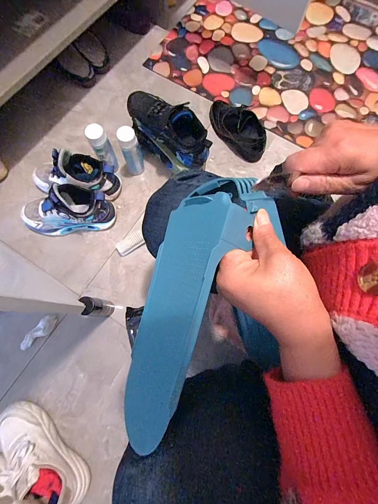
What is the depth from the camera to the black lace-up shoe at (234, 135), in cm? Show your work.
Opposite edges: (212, 103), (263, 153)
True size parallel to the image plane ≈ 21.6 cm
Apparent size = √((263 − 212)² + (153 − 103)²) = 71 px
Focal length ≈ 250 px
Depth = focal length × true size / apparent size = 250 × 21.6 / 71 = 76.1 cm
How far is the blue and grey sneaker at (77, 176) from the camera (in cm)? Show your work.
Opposite edges: (33, 172), (121, 183)
True size parallel to the image plane ≈ 23.9 cm
Apparent size = √((121 − 33)² + (183 − 172)²) = 89 px
Depth = focal length × true size / apparent size = 250 × 23.9 / 89 = 67.1 cm
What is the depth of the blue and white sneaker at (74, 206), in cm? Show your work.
Opposite edges: (20, 217), (114, 206)
True size parallel to the image plane ≈ 24.3 cm
Apparent size = √((114 − 20)² + (217 − 206)²) = 95 px
Depth = focal length × true size / apparent size = 250 × 24.3 / 95 = 63.9 cm
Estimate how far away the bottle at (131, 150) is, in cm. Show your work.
Opposite edges: (122, 126), (139, 175)
True size parallel to the image plane ≈ 14.1 cm
Apparent size = √((139 − 122)² + (175 − 126)²) = 52 px
Depth = focal length × true size / apparent size = 250 × 14.1 / 52 = 67.8 cm
